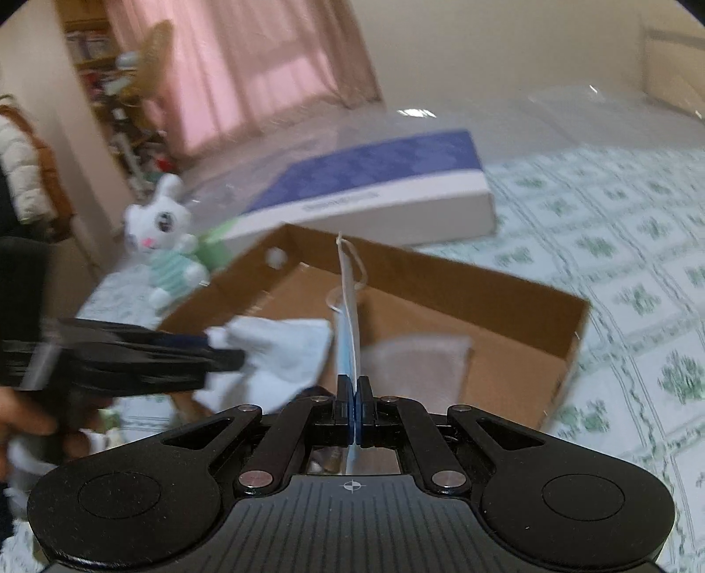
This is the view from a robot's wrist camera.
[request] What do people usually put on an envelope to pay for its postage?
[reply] A postage stamp
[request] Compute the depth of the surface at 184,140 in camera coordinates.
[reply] 177.3cm.
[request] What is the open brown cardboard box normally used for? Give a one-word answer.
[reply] Storage
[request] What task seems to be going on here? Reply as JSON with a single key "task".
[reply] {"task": "handling light-coloured items in an open cardboard box with a gripper"}
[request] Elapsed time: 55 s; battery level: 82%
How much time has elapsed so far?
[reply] 55 seconds
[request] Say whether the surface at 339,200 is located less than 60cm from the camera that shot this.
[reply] Yep.
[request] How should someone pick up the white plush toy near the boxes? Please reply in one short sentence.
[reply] Grip it gently around its soft body and lift it without squeezing hard.
